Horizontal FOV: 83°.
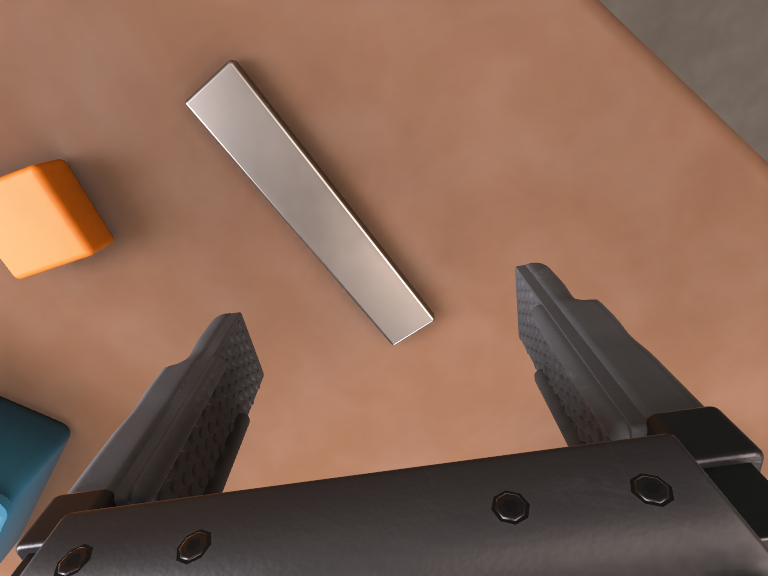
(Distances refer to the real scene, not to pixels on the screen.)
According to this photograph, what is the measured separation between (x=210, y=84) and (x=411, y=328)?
15.3 centimetres

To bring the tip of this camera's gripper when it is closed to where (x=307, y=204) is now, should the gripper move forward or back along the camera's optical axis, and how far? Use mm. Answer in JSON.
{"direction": "forward", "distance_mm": 57}

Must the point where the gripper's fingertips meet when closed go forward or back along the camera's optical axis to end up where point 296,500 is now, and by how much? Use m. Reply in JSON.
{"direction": "back", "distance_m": 0.090}

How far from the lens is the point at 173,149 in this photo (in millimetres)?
207

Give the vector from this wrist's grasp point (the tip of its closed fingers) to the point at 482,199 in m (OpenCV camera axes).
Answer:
(0.051, -0.057, 0.065)

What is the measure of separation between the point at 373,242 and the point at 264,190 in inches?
2.31

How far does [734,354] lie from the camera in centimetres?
25.9

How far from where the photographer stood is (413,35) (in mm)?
187

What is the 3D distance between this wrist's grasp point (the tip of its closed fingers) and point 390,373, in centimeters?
11.8

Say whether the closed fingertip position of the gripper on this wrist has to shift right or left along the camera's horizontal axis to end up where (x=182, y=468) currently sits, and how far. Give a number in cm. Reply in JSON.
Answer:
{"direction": "left", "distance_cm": 4.7}

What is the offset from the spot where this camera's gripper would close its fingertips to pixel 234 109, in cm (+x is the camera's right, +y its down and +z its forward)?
(-6.6, -9.2, 3.9)

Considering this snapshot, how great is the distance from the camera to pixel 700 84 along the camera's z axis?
921mm

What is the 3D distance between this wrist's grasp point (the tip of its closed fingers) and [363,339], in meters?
0.102

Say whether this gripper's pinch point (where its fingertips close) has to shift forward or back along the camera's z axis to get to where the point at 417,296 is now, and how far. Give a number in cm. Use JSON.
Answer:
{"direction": "forward", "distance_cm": 8.0}

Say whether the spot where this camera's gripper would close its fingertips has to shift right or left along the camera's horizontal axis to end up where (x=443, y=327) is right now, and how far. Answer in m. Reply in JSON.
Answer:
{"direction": "right", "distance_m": 0.035}

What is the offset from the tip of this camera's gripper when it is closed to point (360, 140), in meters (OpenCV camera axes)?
(-0.010, -0.083, 0.052)

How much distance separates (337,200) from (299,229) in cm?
2.5

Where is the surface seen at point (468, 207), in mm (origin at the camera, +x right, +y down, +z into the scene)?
(43, -41, 219)

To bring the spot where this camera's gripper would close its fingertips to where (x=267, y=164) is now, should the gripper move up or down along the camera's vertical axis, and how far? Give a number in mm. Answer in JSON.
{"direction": "up", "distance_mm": 71}

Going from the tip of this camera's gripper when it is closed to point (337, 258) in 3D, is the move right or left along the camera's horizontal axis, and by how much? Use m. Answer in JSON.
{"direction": "left", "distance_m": 0.023}
